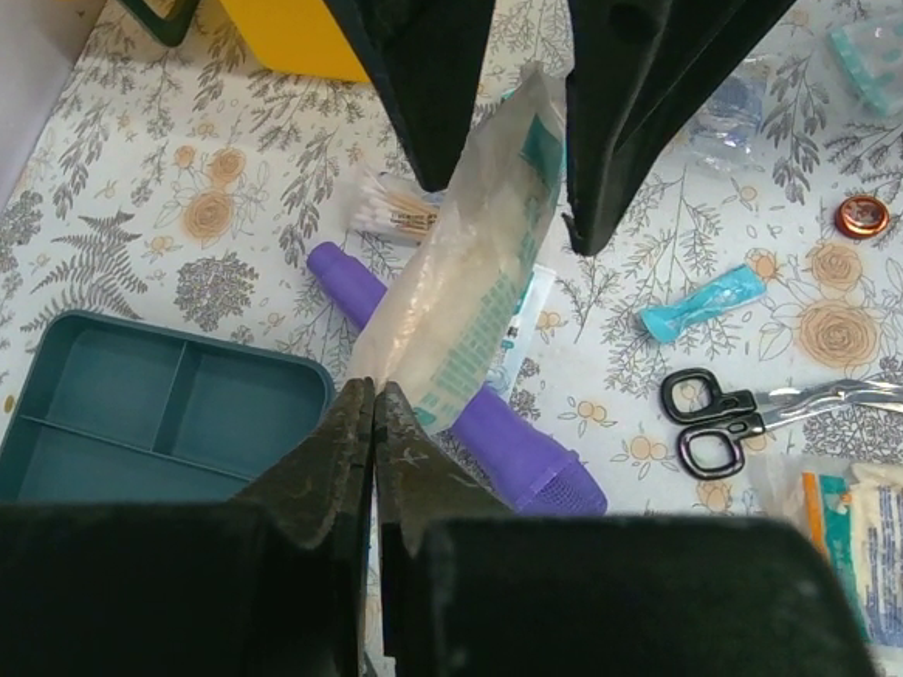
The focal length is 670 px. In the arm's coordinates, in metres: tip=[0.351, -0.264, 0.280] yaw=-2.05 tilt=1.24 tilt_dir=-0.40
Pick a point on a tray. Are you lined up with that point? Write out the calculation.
Tray: pixel (161, 412)
Spot straight below the gripper: (479, 499)
Error right in the picture: about -0.199 m
Error up in the picture: about 0.055 m
Picture right, in the arm's axes = (cos(yaw), sin(yaw)) = (cos(-2.05), sin(-2.05)) = (-0.461, -0.887)
Picture up, in the arm's axes = (-sin(yaw), cos(yaw)) = (0.887, -0.461)
Move = error right * picture right + error up * picture up = -0.199 * (-0.461, -0.887) + 0.055 * (0.887, -0.461) = (0.141, 0.151) m
New position = tip + move = (0.351, -0.264) + (0.141, 0.151) = (0.492, -0.113) m
Distance to move = sqrt(0.141^2 + 0.151^2) = 0.207 m
Lined up (within 0.02 m)? 0.207 >= 0.02, so no
